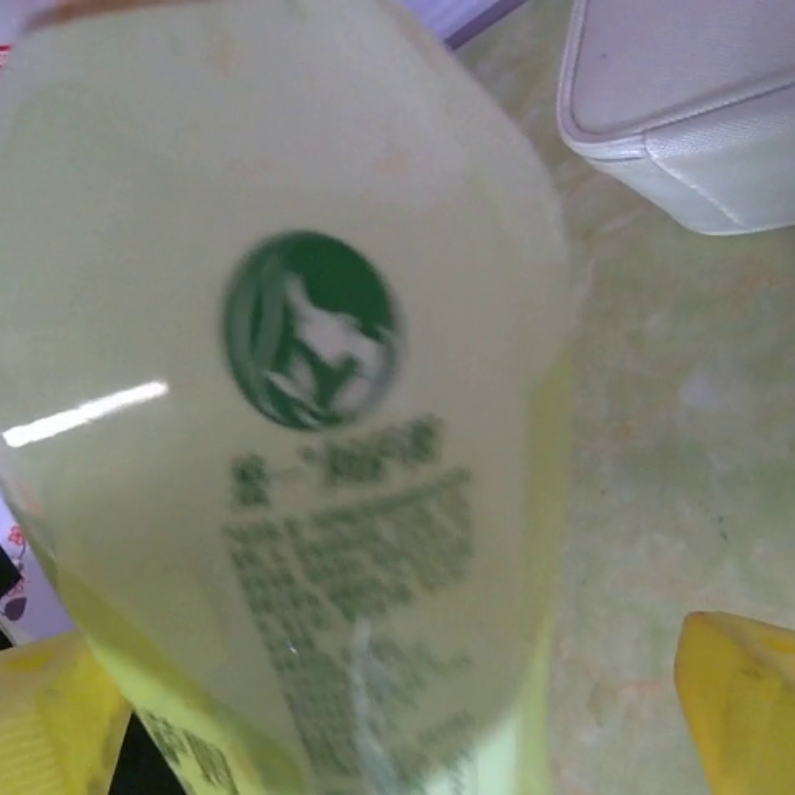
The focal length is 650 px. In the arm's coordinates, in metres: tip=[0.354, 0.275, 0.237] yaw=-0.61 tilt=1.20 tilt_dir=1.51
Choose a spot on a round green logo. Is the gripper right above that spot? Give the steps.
Round green logo: at (310, 313)
Going straight down, the gripper lands: right of the picture
Error right in the picture ≈ 0.026 m, ignoring height (the point only appears left of the landing spot because of the viewpoint)
Error up in the picture ≈ 0.031 m
Picture right, in the arm's axes = (cos(yaw), sin(yaw)) = (cos(-0.61), sin(-0.61)) = (0.820, -0.573)
Picture up, in the arm's axes = (-sin(yaw), cos(yaw)) = (0.573, 0.820)
Move = error right × picture right + error up × picture up = 0.026 × (0.820, -0.573) + 0.031 × (0.573, 0.820) = (0.039, 0.011) m
Goal = tip + move = (0.354, 0.275) + (0.039, 0.011) = (0.393, 0.286) m
Length of the move = √(0.039² + 0.011²) = 0.041 m
Lined up (within 0.02 m)? 0.041 ≥ 0.02, so no
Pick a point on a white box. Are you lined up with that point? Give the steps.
White box: at (752, 115)
Going straight down, the gripper lands: right of the picture
Error right in the picture ≈ 0.032 m, ignoring height (the point only appears left of the landing spot because of the viewpoint)
Error up in the picture ≈ 0.175 m
Picture right, in the arm's axes = (cos(yaw), sin(yaw)) = (cos(-0.61), sin(-0.61)) = (0.820, -0.573)
Picture up, in the arm's axes = (-sin(yaw), cos(yaw)) = (0.573, 0.820)
Move = error right × picture right + error up × picture up = 0.032 × (0.820, -0.573) + 0.175 × (0.573, 0.820) = (0.127, 0.125) m
Goal = tip + move = (0.354, 0.275) + (0.127, 0.125) = (0.481, 0.400) m
Length of the move = √(0.127² + 0.125²) = 0.178 m
Lined up (within 0.02 m)? 0.178 ≥ 0.02, so no
